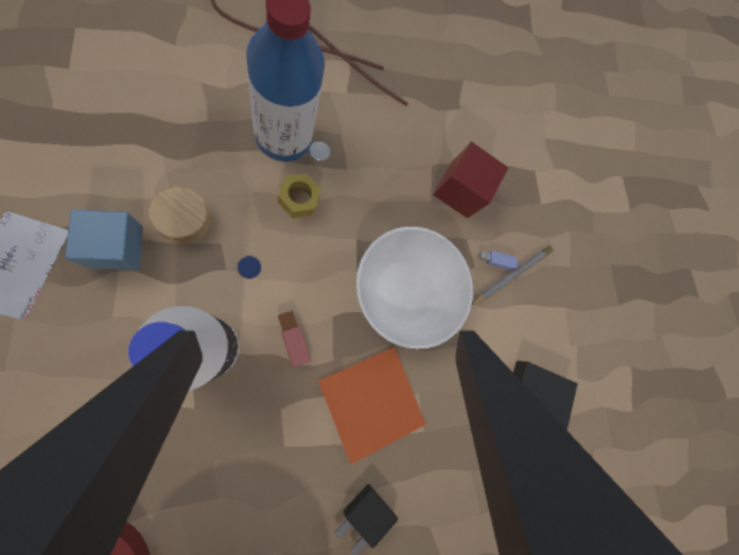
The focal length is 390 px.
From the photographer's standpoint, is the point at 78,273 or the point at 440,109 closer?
the point at 78,273

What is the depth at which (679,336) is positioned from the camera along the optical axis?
1.643 ft

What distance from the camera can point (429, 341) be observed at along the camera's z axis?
38.6 centimetres

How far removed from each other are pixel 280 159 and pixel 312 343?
19.6 cm

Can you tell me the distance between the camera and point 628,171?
52.9cm

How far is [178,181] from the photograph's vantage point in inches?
15.18

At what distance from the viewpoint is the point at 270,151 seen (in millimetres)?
397

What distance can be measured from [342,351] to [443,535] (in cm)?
20.9

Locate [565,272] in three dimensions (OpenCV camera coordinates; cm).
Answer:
(24.2, -0.6, 47.6)

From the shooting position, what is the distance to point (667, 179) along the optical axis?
54.4cm

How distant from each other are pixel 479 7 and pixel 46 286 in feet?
1.960

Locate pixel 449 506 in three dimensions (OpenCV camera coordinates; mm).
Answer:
(82, 233, 393)

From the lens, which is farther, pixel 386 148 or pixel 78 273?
pixel 386 148

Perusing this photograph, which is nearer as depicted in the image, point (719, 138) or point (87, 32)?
point (87, 32)

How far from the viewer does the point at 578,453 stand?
88 mm

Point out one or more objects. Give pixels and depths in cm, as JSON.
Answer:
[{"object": "cylinder", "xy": [179, 214], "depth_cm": 36.1}, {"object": "tile", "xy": [371, 403], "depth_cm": 38.9}, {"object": "bowl", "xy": [414, 288], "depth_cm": 42.1}, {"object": "bottle", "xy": [205, 334], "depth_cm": 24.8}, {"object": "nut", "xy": [303, 185], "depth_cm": 40.3}, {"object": "coin", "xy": [248, 266], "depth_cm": 38.5}]

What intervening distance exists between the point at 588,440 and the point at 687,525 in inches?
6.43

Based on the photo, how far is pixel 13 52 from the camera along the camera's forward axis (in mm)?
370
